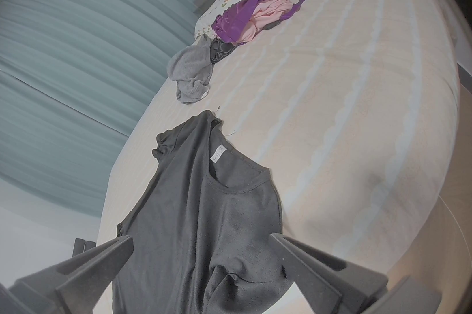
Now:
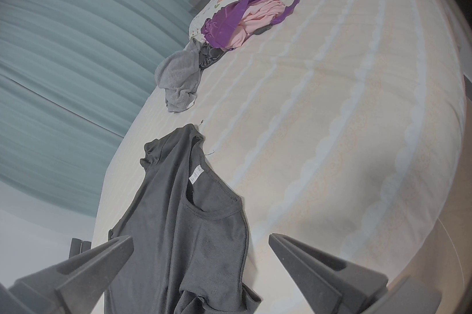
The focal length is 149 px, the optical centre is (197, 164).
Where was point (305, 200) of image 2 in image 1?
[331, 162]
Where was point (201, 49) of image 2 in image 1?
[212, 44]
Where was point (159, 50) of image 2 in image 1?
[164, 50]
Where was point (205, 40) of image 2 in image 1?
[216, 36]
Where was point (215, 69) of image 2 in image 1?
[227, 62]
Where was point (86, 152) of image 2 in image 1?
[91, 151]
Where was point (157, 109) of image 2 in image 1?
[167, 103]
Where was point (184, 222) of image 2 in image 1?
[208, 200]
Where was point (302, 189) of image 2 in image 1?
[327, 153]
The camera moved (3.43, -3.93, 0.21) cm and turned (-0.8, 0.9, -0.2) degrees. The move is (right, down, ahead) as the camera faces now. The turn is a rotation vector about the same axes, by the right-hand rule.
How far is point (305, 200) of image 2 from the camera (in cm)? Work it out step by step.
Same point in image 1: (331, 162)
Lens distortion: too large to triangulate
Depth by eye ≈ 12.5 cm
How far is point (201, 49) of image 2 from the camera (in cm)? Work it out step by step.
Same point in image 1: (212, 44)
Lens distortion: too large to triangulate
Depth by eye ≈ 45.0 cm
